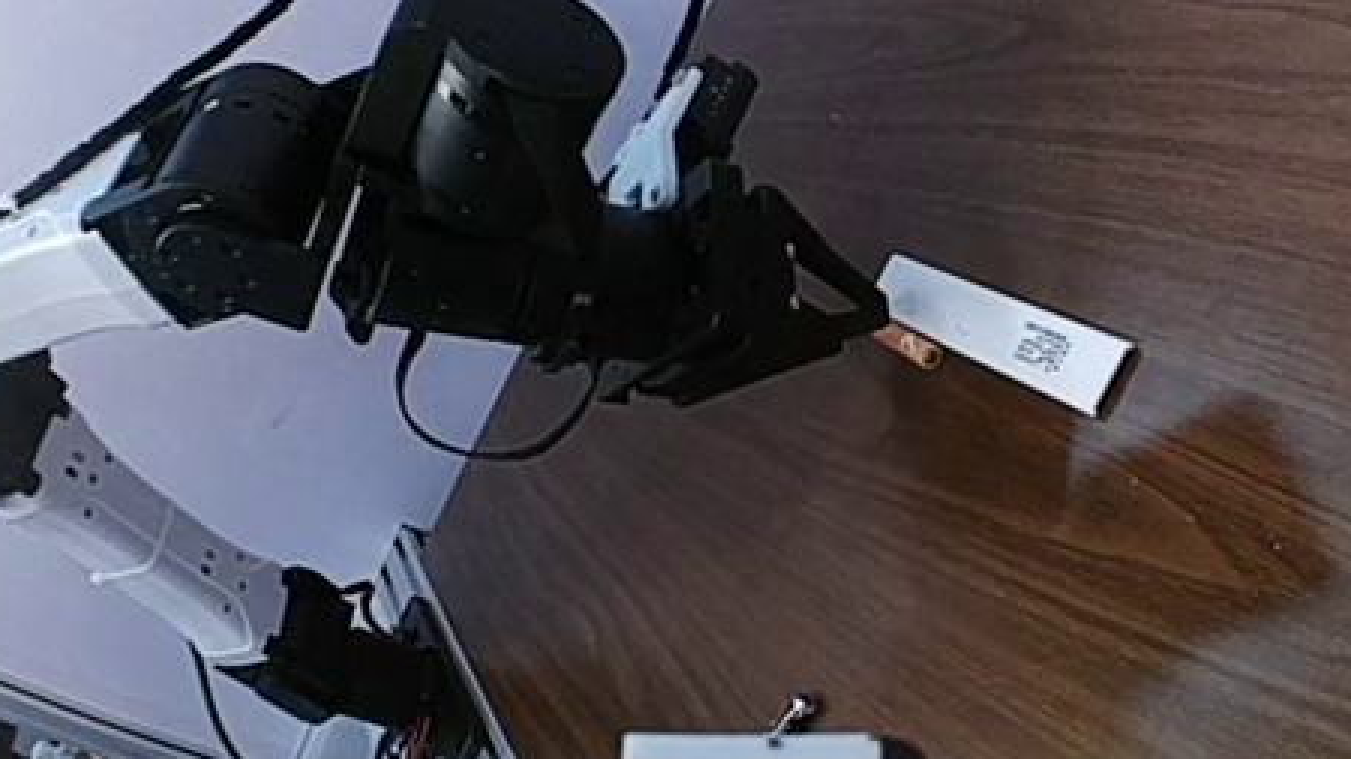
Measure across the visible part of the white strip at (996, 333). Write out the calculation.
Actual size ≈ 3.0 cm
Opposite edges: (982, 365), (1013, 297)
Apparent size = √((1013 - 982)² + (365 - 297)²) = 75 px
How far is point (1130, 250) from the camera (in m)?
0.36
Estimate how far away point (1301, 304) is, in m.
0.29
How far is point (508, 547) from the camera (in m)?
0.66
